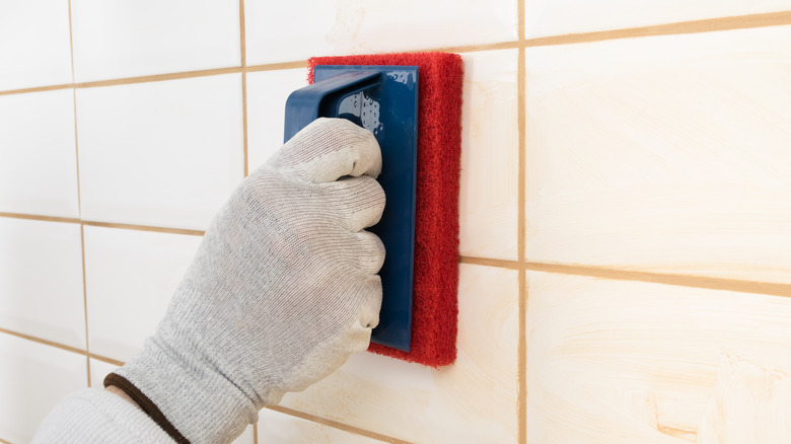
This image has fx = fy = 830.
need width of the blue float body
[A] 10 cm
[B] 6 cm
Answer:
A
Compute the real length of the blue float body.
[A] 130 cm
[B] 73 cm
[C] 23 cm
[D] 41 cm
Answer:
C
Tell me the actual length of the red abrasive sponge.
[A] 16 cm
[B] 25 cm
Answer:
B
